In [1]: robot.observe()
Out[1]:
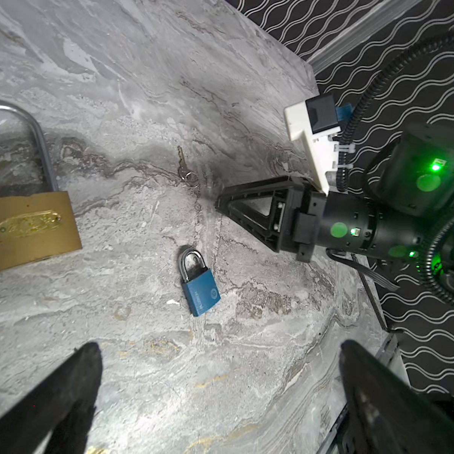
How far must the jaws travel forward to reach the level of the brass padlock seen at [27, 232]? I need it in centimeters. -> 9.2cm
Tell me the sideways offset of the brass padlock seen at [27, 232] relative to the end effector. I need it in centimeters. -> left by 13.4cm
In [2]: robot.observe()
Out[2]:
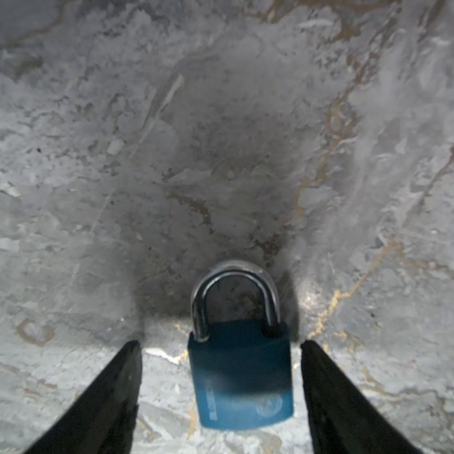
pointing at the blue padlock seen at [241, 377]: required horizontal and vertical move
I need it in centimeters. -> right by 0.7cm, then down by 0.1cm
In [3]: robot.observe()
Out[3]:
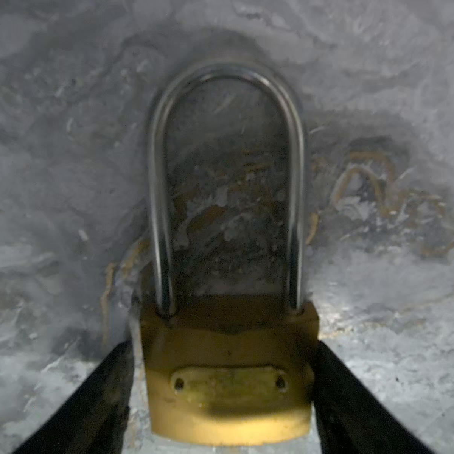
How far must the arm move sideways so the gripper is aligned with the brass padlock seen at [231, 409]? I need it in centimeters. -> right by 0.3cm
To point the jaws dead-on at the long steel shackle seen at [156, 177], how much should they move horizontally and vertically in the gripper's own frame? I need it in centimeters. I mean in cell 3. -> left by 2.0cm, then up by 6.2cm
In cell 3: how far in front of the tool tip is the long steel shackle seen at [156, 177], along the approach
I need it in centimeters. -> 1.4cm
